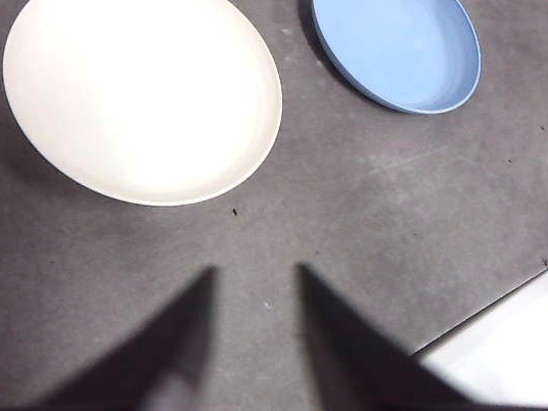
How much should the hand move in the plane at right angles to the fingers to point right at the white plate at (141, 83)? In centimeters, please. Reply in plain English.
I'd say 9.2 cm to the left and 0.5 cm up.

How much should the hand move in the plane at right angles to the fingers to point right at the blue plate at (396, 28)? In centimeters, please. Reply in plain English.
I'd say 14.5 cm to the right and 3.5 cm up.

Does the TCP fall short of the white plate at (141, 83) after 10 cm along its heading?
yes

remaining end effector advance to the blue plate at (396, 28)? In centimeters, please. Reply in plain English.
Around 41.0 cm forward.

